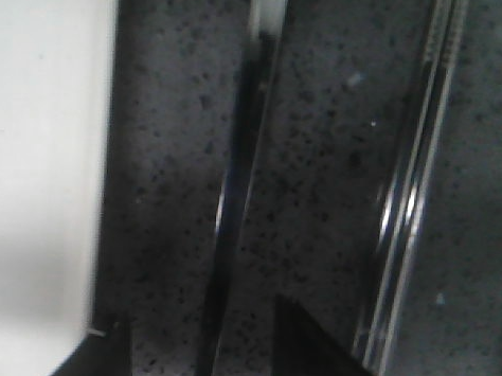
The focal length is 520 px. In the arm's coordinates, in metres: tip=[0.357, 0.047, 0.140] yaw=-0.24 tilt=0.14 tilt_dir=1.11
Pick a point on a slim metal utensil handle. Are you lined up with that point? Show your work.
Slim metal utensil handle: pixel (236, 189)
Where the gripper would land: (205, 306)
Gap right in the picture ≈ 0.009 m
Gap up in the picture ≈ 0.032 m
Picture right, in the arm's axes = (cos(yaw), sin(yaw)) = (cos(-0.24), sin(-0.24)) = (0.971, -0.238)
Picture up, in the arm's axes = (-sin(yaw), cos(yaw)) = (0.238, 0.971)
Move = gap right × picture right + gap up × picture up = 0.009 × (0.971, -0.238) + 0.032 × (0.238, 0.971) = (0.016, 0.029) m
Target = tip + move = (0.357, 0.047) + (0.016, 0.029) = (0.373, 0.076) m
Distance to move = √(0.016² + 0.029²) = 0.033 m
Lined up (within 0.02 m)? 0.033 ≥ 0.02, so no
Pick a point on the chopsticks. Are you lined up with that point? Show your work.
Chopsticks: pixel (416, 177)
Where the gripper would land: (205, 306)
Gap right in the picture ≈ 0.056 m
Gap up in the picture ≈ 0.033 m
Picture right, in the arm's axes = (cos(yaw), sin(yaw)) = (cos(-0.24), sin(-0.24)) = (0.971, -0.238)
Picture up, in the arm's axes = (-sin(yaw), cos(yaw)) = (0.238, 0.971)
Move = gap right × picture right + gap up × picture up = 0.056 × (0.971, -0.238) + 0.033 × (0.238, 0.971) = (0.062, 0.019) m
Target = tip + move = (0.357, 0.047) + (0.062, 0.019) = (0.419, 0.066) m
Distance to move = √(0.062² + 0.019²) = 0.065 m
Lined up (within 0.02 m)? 0.065 ≥ 0.02, so no
